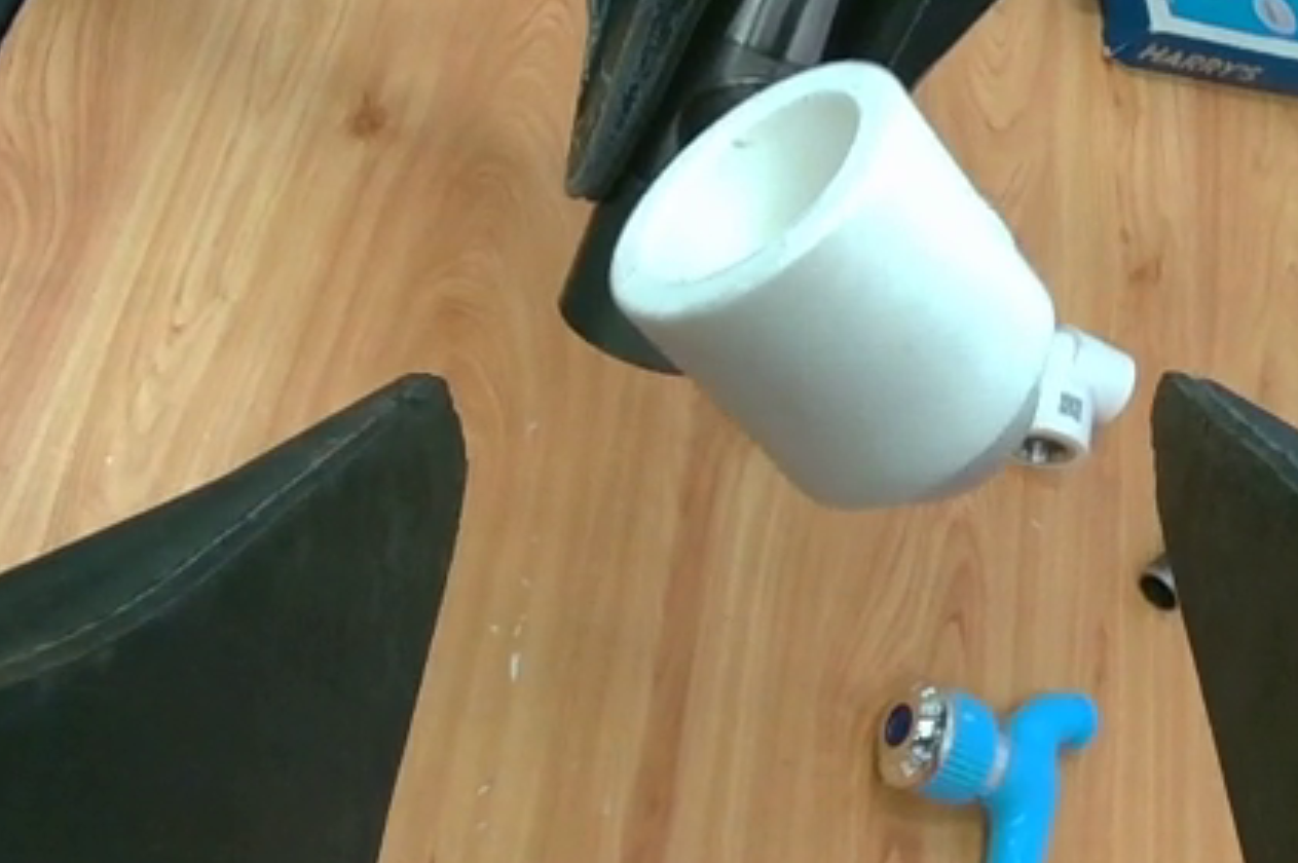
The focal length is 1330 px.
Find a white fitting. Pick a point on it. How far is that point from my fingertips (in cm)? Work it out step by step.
Where the fingertips would meet: at (766, 421), depth ≈ 14.9 cm
White fitting: at (827, 285), depth ≈ 11.5 cm
Forward = object depth - fingertip depth = 11.5 - 14.9 = -3.4 cm
Right of the fingertips ≈ 0.7 cm
Down from the fingertips ≈ -1.6 cm
Distance = √(forward² + right² + down²) = √((-3.4)² + 0.7² + (-1.6)²) = 3.8 cm
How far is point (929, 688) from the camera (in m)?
0.458
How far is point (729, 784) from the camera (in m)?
0.444
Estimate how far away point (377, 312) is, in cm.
45.1
